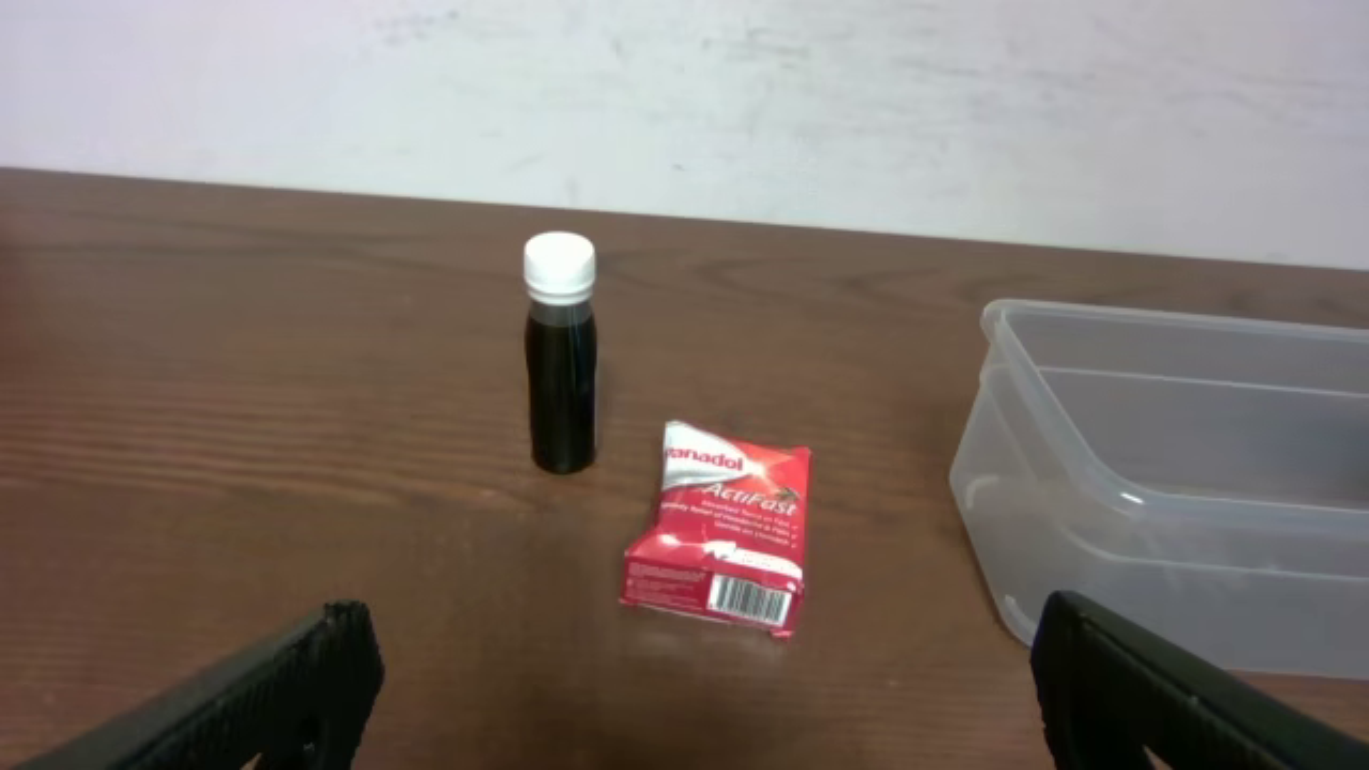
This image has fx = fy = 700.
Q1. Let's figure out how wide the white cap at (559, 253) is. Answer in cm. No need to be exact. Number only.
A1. 3

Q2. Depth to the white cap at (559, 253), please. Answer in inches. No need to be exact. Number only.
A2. 11

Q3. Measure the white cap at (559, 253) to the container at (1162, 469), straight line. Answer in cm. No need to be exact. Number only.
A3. 34

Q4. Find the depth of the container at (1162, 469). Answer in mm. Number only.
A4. 371

